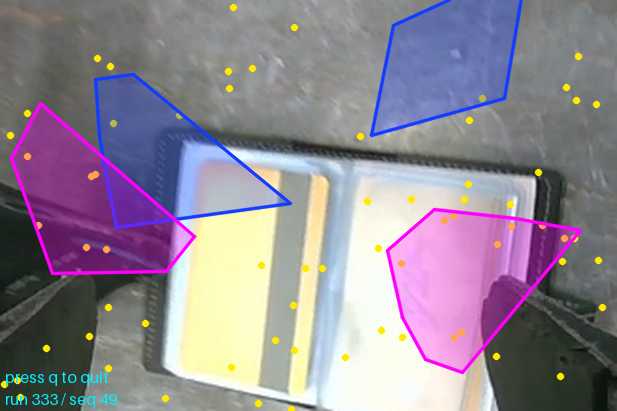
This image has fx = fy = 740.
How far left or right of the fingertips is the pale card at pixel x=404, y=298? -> Right by 0.042 meters.
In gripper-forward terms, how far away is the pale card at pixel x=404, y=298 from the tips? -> Approximately 0.064 meters.
